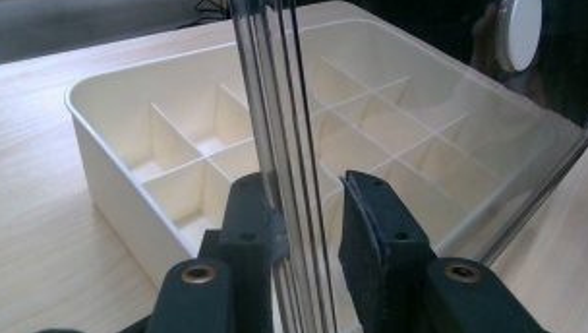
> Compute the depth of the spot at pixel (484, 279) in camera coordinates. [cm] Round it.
Approximately 7 centimetres.
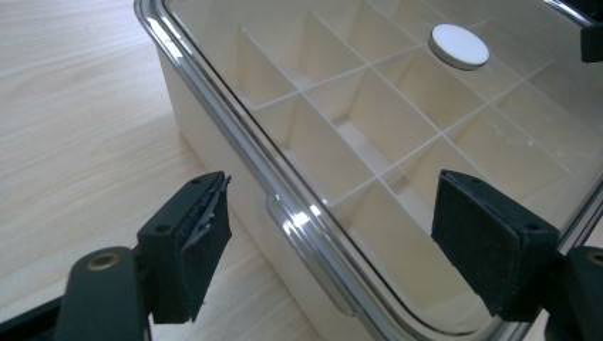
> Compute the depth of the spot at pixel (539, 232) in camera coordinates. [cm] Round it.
Approximately 6 centimetres.
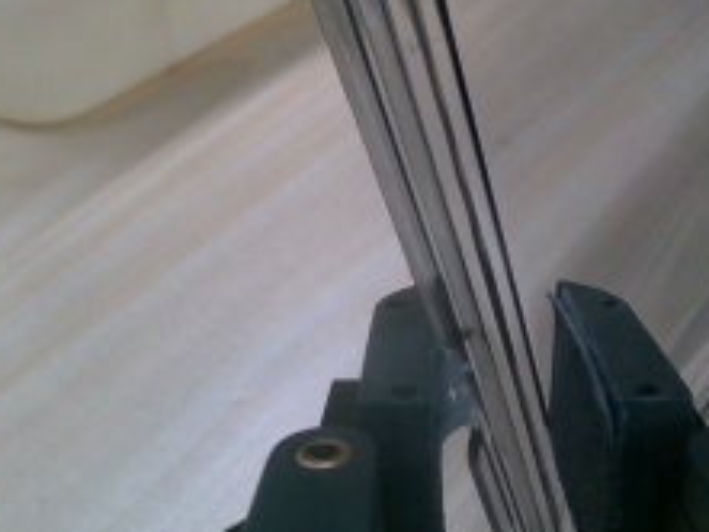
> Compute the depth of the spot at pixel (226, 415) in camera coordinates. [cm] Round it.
Approximately 18 centimetres.
